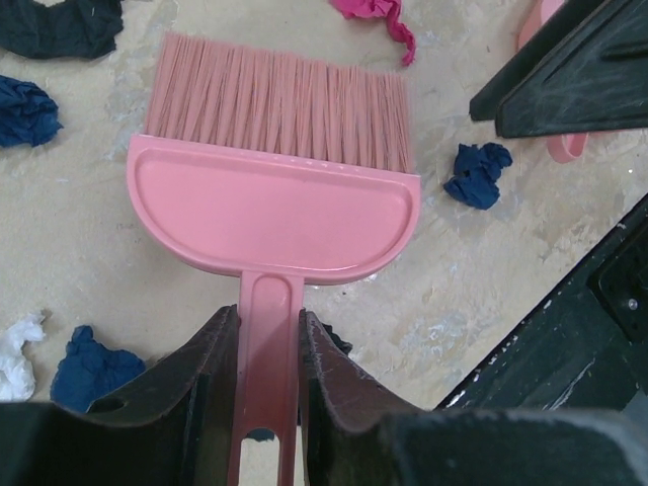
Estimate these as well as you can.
At what distance from the camera does pixel (373, 261) appear?
(A) 348mm (B) 168mm (C) 81mm
B
Compute the norm of the vector from pixel (38, 155) to the brush at (270, 203).
(A) 365mm (B) 167mm (C) 797mm (D) 76mm
B
Where along the depth axis is the brush at (270, 203), counting from the camera?
(A) 166mm (B) 100mm
A
what's the real distance pixel (596, 78) to pixel (617, 185)
(A) 693mm (B) 320mm
B
